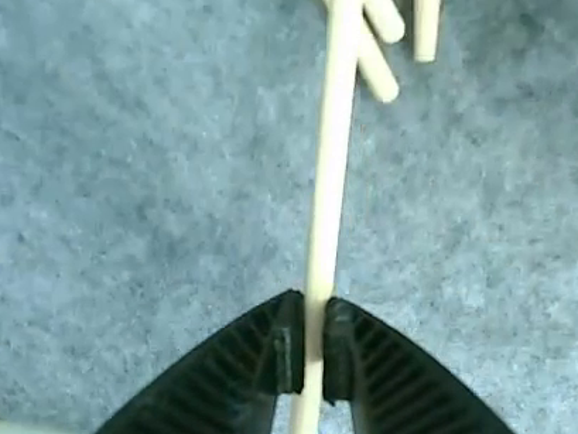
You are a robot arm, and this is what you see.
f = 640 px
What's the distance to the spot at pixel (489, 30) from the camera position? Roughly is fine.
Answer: About 5 inches
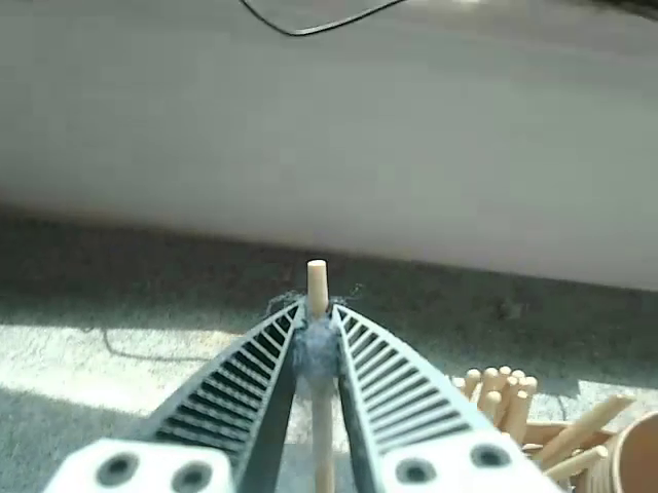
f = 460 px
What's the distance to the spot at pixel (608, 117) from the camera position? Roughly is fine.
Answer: About 13 inches
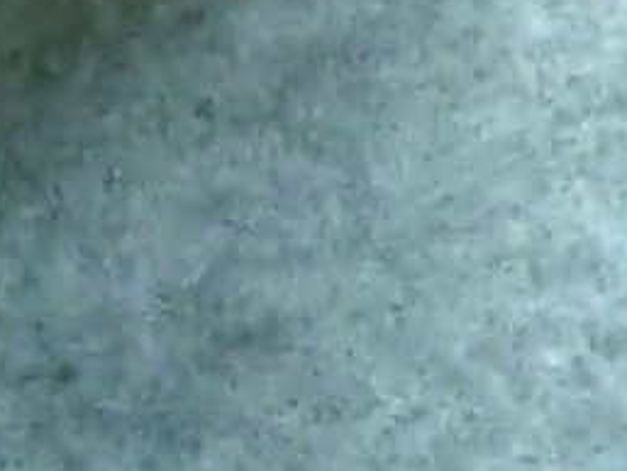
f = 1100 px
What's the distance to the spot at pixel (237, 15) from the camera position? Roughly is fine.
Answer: About 7 inches
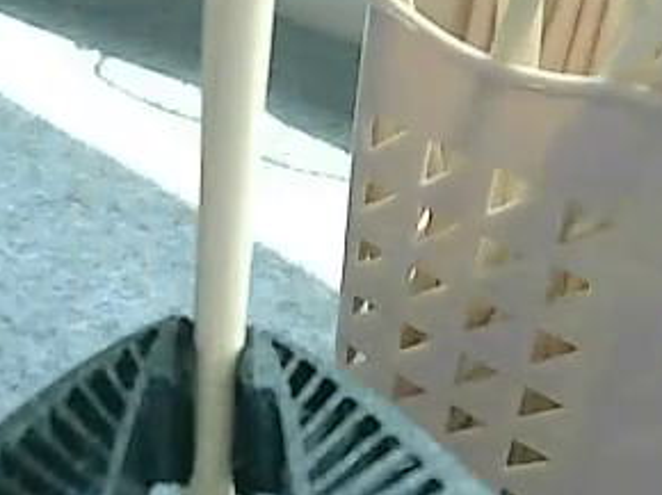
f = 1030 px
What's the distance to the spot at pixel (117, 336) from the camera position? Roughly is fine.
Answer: About 14 inches
